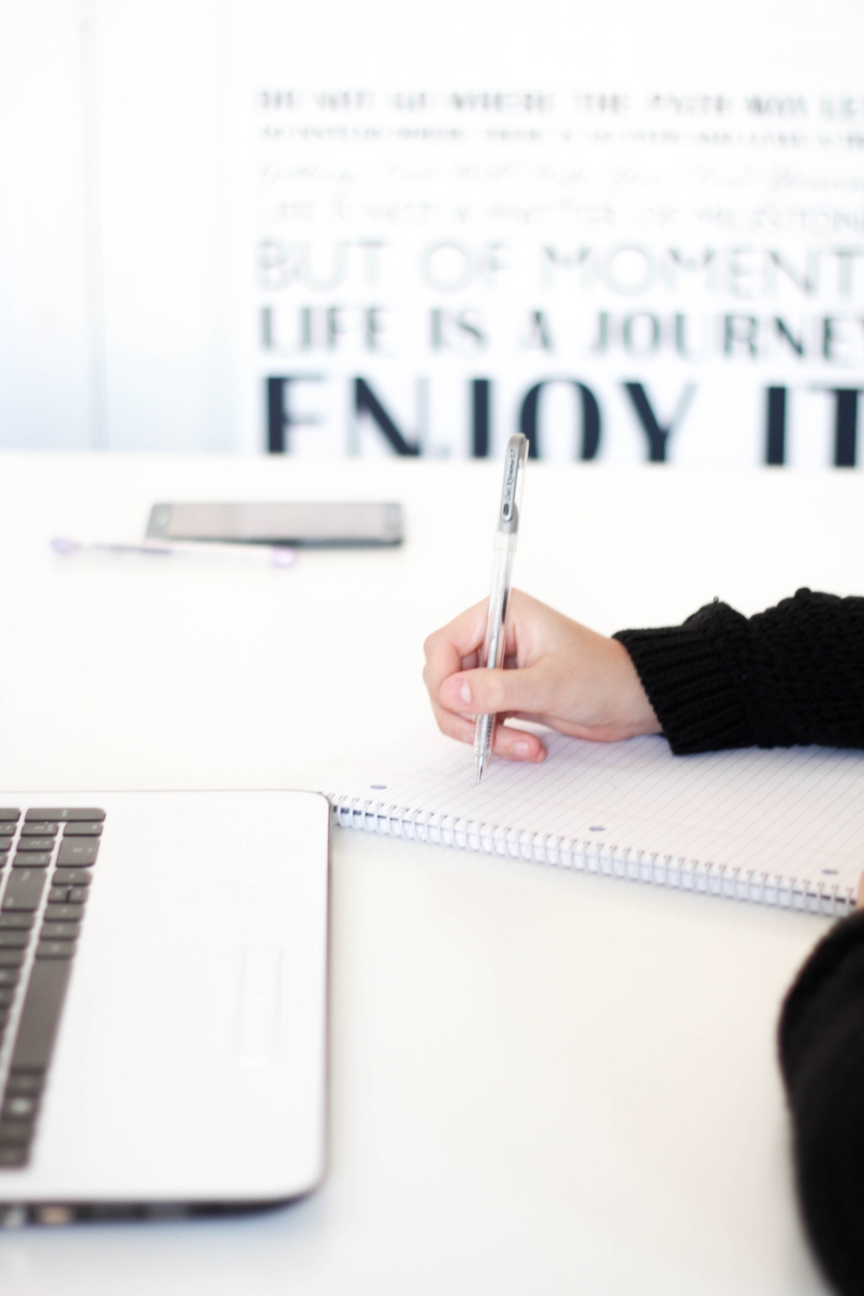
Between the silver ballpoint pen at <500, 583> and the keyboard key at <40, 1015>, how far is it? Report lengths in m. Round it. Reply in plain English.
They're about 0.26 meters apart.
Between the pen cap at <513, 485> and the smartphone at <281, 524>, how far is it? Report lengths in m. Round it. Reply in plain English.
They're about 0.37 meters apart.
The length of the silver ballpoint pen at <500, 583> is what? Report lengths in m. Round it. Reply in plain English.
0.14 meters.
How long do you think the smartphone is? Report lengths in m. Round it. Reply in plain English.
Maybe 0.15 meters.
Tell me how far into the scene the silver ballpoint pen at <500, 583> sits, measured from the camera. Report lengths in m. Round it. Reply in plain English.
It's roughly 0.72 meters from the lens.
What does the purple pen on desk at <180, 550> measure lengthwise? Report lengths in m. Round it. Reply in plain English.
My estimate is 0.14 meters.
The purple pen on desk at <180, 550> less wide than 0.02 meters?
Yes
